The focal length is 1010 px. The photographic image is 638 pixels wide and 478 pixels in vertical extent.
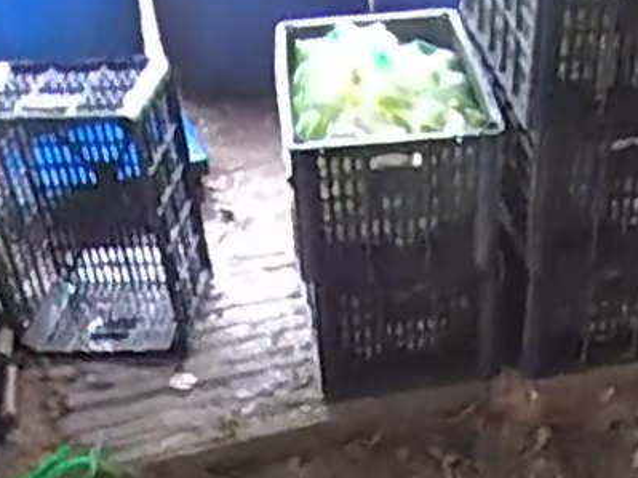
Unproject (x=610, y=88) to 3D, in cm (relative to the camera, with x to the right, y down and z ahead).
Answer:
(36.1, -18.5, 124.7)

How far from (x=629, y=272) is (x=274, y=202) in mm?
690

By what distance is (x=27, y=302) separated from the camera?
1707mm

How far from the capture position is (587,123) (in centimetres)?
128.9

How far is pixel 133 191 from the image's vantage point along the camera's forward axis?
1.71 m

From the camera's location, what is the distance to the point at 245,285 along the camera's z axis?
1.73 m

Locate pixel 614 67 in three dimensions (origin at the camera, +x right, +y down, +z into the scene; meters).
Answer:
(0.360, -0.207, 1.224)

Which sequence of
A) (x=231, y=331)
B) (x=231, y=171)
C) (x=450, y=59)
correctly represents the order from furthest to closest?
(x=231, y=171)
(x=231, y=331)
(x=450, y=59)

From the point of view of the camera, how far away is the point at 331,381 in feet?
4.82

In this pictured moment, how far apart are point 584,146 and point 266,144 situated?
0.82 m

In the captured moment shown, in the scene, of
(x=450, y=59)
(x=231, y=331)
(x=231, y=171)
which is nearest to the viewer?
(x=450, y=59)

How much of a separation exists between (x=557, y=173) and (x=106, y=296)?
822 mm

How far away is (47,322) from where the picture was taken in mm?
1728

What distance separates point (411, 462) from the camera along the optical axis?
4.933ft

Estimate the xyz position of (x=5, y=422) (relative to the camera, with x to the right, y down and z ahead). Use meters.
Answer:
(-0.466, 0.277, 1.539)

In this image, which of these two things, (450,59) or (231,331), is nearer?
(450,59)

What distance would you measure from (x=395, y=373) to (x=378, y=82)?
1.388 ft

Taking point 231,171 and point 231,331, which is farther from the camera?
point 231,171

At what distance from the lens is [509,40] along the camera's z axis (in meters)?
1.32

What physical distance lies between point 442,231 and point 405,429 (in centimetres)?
34.2

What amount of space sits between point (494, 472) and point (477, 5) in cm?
68.2

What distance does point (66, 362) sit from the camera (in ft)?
5.29
